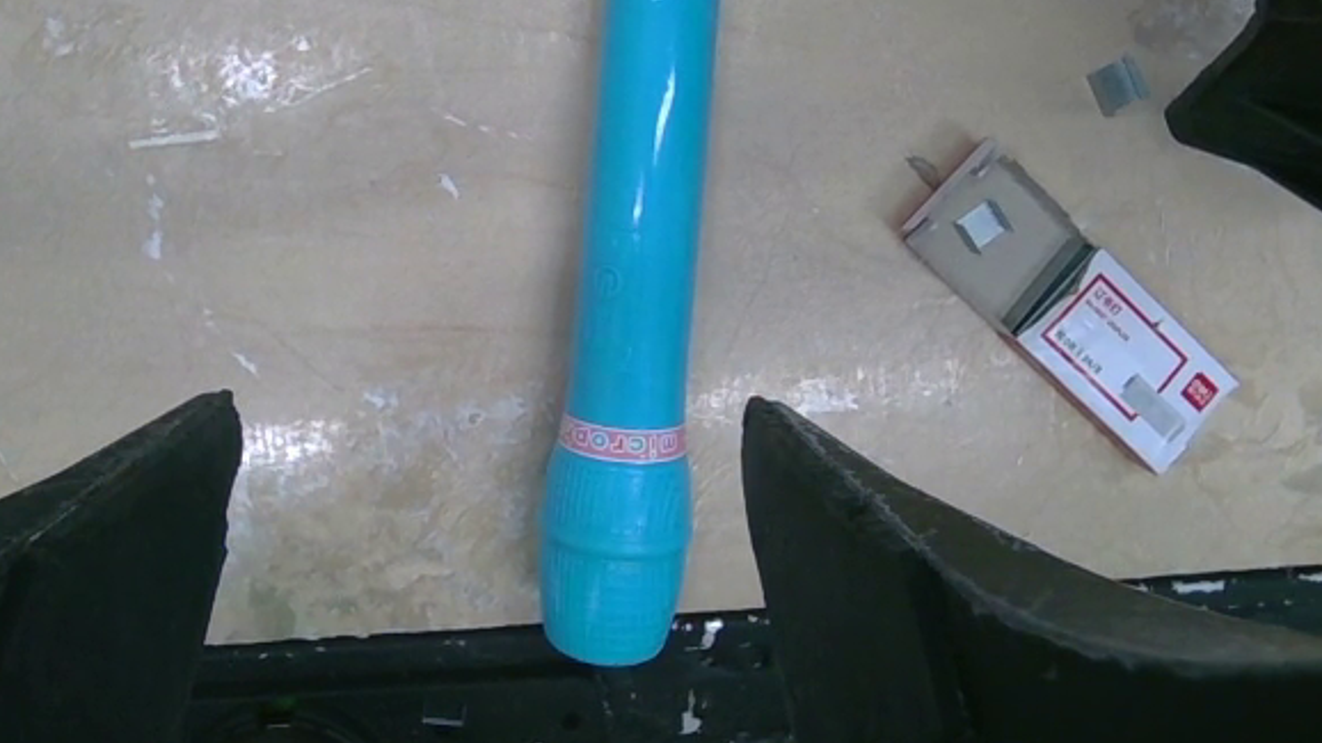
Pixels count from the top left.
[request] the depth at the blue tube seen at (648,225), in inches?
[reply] 10.6 inches
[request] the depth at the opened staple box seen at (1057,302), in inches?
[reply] 11.9 inches
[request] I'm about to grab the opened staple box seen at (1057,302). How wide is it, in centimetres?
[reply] 3.9 centimetres
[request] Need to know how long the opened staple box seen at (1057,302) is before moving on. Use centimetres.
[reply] 12.4 centimetres
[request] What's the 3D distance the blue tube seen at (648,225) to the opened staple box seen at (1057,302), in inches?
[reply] 5.4 inches
